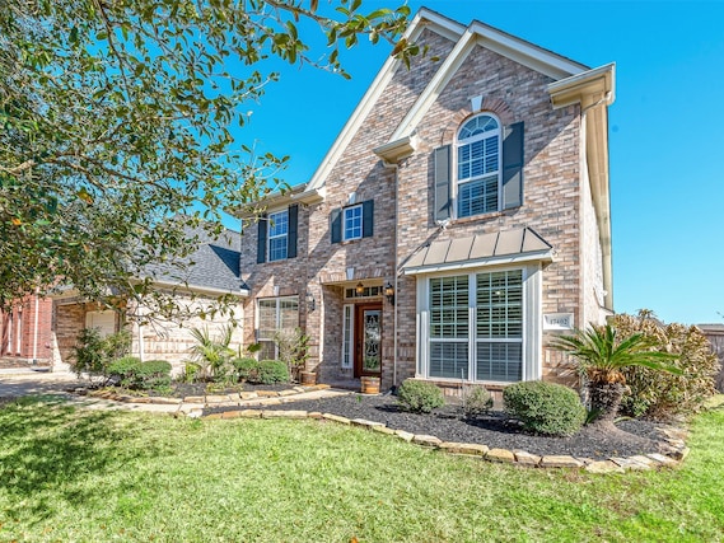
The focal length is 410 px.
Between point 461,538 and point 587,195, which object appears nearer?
point 461,538

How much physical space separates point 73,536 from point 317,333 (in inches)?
370

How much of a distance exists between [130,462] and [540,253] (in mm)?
7754

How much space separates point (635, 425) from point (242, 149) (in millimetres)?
8095

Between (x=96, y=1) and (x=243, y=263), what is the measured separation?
43.1 feet

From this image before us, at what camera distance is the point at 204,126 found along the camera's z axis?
4660 mm

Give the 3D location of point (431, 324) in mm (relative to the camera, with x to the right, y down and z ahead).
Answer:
(1640, 1261, 9699)

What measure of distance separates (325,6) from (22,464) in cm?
649

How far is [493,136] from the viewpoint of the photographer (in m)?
9.65

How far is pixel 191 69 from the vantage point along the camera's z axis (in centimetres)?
408

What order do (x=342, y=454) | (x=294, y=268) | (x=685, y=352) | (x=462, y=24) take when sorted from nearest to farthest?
(x=342, y=454) → (x=685, y=352) → (x=462, y=24) → (x=294, y=268)

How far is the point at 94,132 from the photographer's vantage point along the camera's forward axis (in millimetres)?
4172

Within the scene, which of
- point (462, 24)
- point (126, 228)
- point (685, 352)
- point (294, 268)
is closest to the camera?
point (126, 228)

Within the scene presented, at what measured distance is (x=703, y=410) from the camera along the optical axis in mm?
9779

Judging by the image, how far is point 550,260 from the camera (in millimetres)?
8330

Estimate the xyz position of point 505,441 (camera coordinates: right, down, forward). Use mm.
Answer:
(2117, 2521, 6118)

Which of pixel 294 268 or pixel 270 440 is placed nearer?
pixel 270 440

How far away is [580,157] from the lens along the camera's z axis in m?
8.54

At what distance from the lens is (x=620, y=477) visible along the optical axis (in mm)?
4987

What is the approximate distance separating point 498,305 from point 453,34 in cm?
760

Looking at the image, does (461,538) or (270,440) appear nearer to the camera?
(461,538)

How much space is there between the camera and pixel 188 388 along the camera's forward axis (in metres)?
10.9

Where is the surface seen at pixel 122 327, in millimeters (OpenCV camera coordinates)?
(-7043, 1645, 11711)
